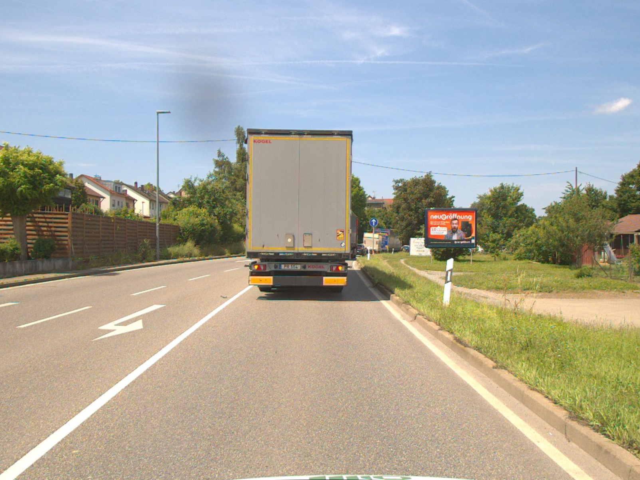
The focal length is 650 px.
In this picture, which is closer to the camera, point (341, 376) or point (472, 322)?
point (341, 376)

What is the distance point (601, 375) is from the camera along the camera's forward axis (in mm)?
6093

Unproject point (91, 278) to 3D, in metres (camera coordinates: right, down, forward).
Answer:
(-7.77, 1.26, 22.02)

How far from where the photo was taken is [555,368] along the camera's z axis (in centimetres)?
645

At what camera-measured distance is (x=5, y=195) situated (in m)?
22.6

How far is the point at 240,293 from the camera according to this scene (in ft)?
56.9

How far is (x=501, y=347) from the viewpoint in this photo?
7.82 metres

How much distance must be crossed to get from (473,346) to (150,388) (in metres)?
4.18

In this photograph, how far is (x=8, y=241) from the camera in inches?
856

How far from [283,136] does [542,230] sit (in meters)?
37.0

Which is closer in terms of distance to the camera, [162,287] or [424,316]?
[424,316]

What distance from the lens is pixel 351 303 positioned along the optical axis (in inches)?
603

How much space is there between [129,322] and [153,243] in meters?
26.9

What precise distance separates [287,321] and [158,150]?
27.2m

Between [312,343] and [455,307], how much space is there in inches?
146

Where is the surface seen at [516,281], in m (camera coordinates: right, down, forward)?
(8.35, 1.69, 27.41)

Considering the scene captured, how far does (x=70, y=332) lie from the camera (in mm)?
9968

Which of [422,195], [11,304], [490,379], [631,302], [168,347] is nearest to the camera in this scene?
[490,379]

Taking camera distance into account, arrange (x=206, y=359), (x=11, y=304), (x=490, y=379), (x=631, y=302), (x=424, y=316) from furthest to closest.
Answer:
(x=631, y=302) → (x=11, y=304) → (x=424, y=316) → (x=206, y=359) → (x=490, y=379)

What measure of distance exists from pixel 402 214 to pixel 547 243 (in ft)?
90.8

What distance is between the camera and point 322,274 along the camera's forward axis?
644 inches

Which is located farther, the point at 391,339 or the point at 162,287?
the point at 162,287

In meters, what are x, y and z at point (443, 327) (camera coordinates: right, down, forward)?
(1.96, 1.32, 10.20)
